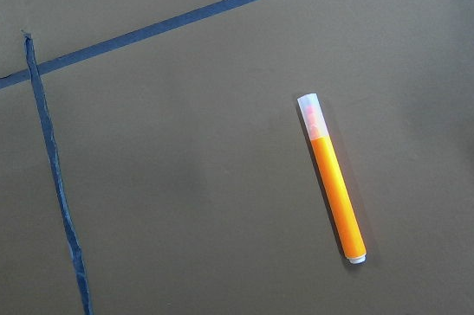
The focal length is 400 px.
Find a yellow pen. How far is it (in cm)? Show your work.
Position in the image: (323, 150)
Opposite edges: (307, 94), (358, 262)
Size in pixels = sqrt((358 - 307)**2 + (262 - 94)**2) = 176 px
Physical size ~ 13.4 cm
Depth = focal length * physical size / size in pixels = 400 * 13.4 / 176 = 30.5 cm
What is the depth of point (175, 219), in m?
0.332
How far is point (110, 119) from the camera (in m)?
0.349
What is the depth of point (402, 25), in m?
0.331
